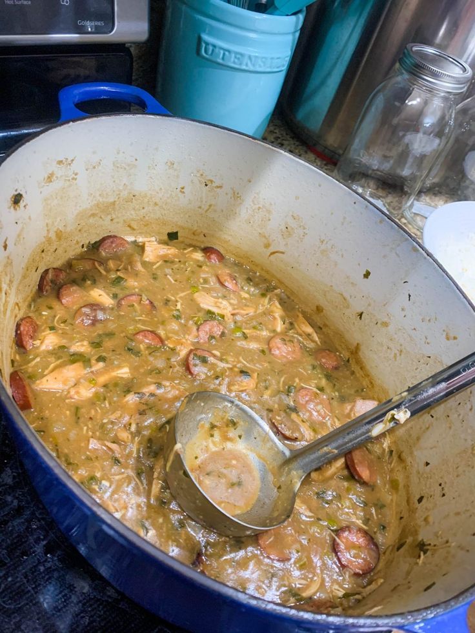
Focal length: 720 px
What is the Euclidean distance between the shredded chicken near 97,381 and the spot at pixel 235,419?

0.111 metres

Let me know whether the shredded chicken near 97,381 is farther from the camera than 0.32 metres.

Yep

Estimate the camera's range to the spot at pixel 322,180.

0.603 metres

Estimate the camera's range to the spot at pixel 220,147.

0.619 metres

